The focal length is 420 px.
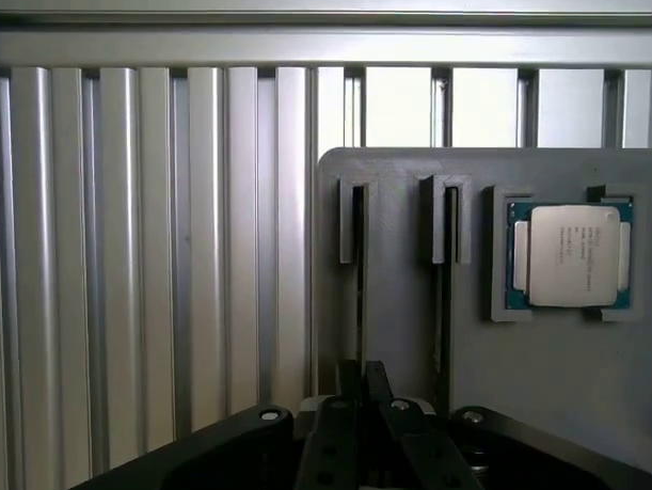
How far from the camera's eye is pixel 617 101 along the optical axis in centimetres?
19.5

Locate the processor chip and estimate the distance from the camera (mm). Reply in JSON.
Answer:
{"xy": [572, 254], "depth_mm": 172}

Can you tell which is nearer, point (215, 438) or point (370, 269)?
point (215, 438)

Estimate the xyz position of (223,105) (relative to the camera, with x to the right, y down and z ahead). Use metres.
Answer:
(-0.047, -0.064, 0.194)

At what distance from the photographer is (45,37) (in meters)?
0.191

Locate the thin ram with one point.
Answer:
(359, 281)

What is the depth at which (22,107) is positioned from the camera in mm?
192

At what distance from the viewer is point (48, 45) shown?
191 mm

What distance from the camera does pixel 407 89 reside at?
0.192 meters

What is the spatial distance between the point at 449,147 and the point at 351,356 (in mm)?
102

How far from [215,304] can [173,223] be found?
4.2 cm

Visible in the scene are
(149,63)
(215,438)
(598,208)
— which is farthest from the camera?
(149,63)

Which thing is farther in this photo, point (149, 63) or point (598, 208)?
point (149, 63)

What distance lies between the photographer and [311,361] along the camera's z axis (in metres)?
0.193

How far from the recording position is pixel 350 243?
168mm

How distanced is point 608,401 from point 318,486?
17.4cm

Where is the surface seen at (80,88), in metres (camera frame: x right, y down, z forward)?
(-0.113, -0.072, 0.192)

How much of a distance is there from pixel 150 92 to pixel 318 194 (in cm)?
9.0

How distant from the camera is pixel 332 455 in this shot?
0.084 meters
